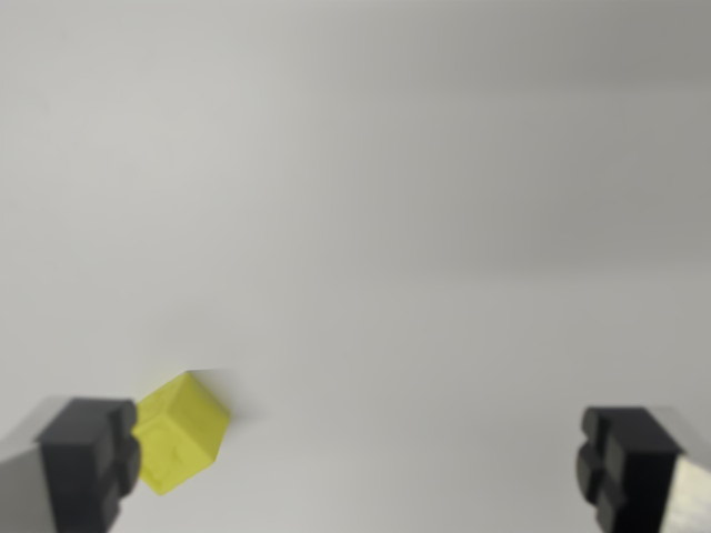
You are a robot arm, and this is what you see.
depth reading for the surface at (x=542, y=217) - 40.0cm
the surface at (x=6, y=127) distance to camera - 37.4cm
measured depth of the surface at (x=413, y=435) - 46.5cm
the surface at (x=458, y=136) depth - 37.9cm
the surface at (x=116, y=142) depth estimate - 37.8cm
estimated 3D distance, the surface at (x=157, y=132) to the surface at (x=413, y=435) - 30.3cm
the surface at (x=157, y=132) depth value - 37.6cm
